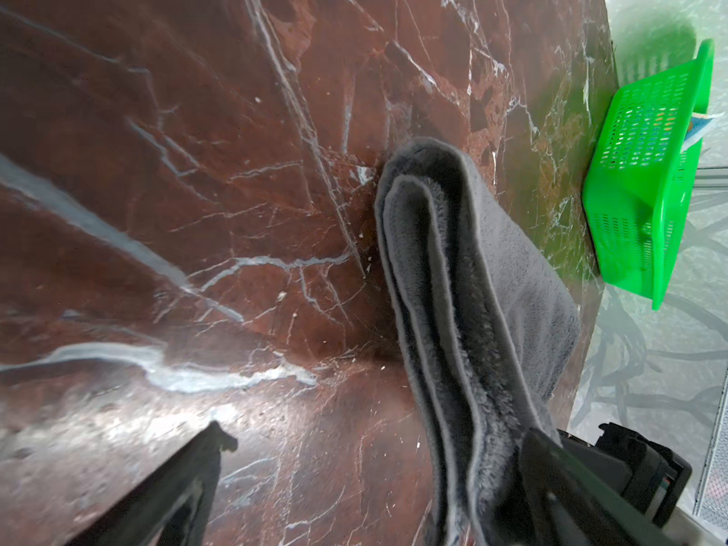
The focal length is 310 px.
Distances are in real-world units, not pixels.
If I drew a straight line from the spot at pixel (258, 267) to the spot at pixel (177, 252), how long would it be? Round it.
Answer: 3 centimeters
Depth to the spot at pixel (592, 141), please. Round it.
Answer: 44 centimeters
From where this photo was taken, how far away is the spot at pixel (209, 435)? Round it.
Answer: 9 centimeters
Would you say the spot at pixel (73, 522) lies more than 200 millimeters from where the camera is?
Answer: No
